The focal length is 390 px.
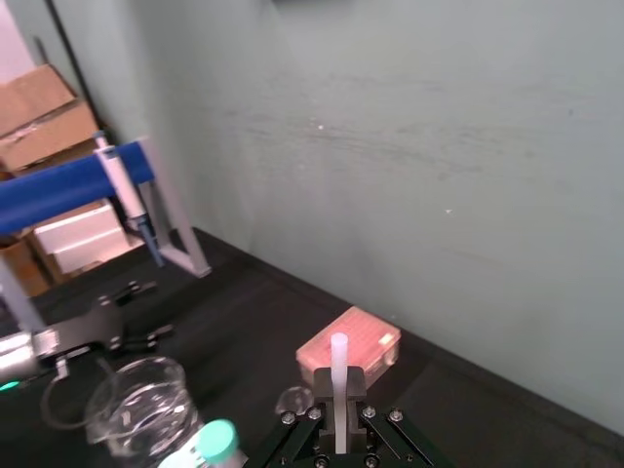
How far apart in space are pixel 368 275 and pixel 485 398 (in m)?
0.568

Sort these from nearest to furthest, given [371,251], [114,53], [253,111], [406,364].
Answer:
[406,364], [371,251], [253,111], [114,53]

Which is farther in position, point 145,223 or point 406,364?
point 145,223

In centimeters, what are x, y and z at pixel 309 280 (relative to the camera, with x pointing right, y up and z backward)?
(-2.0, -12.9, -123.3)

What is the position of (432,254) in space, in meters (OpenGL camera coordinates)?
(0.255, -0.032, -0.840)

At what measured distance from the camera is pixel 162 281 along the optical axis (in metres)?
0.771

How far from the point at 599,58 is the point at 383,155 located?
1.272ft

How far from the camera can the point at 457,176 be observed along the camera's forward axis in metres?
0.712

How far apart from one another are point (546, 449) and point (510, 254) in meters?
0.378

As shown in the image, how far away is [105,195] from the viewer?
2.097 ft

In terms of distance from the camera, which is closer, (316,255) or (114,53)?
(316,255)

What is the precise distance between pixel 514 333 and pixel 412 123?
47.6cm

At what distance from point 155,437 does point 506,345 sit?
0.717 metres

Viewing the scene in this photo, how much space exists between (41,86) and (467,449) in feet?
6.379

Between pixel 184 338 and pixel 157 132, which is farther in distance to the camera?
pixel 157 132

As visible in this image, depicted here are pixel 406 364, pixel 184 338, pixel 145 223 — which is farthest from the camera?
pixel 145 223

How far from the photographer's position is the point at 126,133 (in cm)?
172.3

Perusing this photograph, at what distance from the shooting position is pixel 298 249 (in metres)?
1.190

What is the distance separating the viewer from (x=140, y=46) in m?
1.287

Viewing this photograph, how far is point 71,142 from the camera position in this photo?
1628 millimetres

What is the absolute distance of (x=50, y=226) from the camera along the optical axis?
64.29 inches

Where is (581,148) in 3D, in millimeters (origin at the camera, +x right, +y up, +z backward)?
(389, 134, -556)

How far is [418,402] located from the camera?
1.566ft
